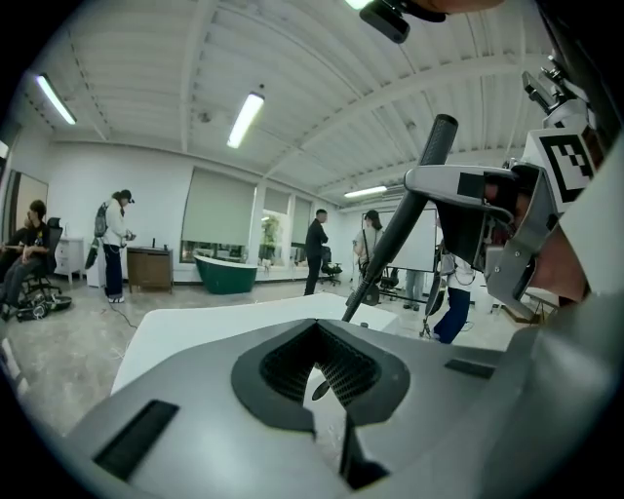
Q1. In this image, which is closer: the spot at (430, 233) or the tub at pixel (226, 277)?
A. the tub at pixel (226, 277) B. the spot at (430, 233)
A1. B. the spot at (430, 233)

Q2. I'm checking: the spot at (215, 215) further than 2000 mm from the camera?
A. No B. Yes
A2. B. Yes

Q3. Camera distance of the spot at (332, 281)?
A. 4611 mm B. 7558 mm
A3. A. 4611 mm

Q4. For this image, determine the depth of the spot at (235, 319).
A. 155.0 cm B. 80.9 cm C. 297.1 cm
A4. B. 80.9 cm

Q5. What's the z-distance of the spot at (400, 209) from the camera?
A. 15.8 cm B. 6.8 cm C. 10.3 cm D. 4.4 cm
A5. A. 15.8 cm

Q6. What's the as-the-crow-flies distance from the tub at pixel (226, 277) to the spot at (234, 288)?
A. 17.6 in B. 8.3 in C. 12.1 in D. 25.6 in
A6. C. 12.1 in

